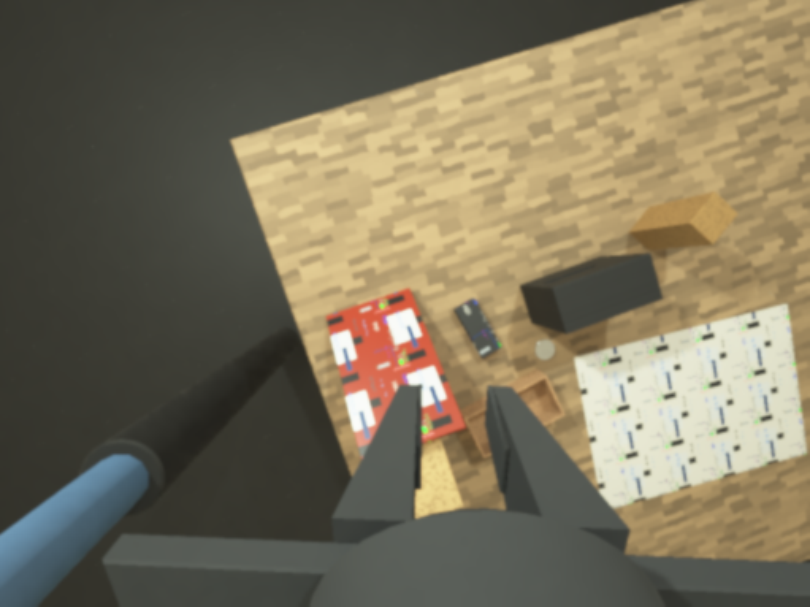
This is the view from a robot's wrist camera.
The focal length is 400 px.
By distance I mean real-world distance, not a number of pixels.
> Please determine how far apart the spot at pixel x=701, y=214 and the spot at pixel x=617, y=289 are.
approx. 11 cm
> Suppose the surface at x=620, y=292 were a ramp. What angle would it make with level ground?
approx. 0°
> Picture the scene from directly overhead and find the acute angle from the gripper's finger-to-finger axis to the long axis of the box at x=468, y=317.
approx. 59°
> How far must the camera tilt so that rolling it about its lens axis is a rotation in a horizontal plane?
approx. 7°
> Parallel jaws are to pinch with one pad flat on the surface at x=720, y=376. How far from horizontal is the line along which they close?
approx. 90°
